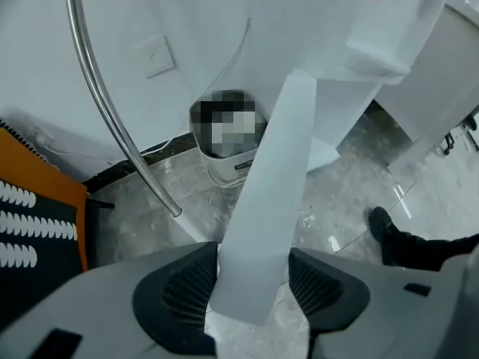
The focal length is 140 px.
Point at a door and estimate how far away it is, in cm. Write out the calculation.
Location: (266, 190)
Edge pixels: (242, 190), (299, 203)
Span in the image = sqrt((299 - 242)^2 + (203 - 190)^2) = 58 px
True span ≈ 4.4 cm
Depth = focal length * true span / span in the image = 140 * 4.4 / 58 = 10.6 cm
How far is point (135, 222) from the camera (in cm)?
45.6
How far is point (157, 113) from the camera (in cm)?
37.5
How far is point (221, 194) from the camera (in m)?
0.507
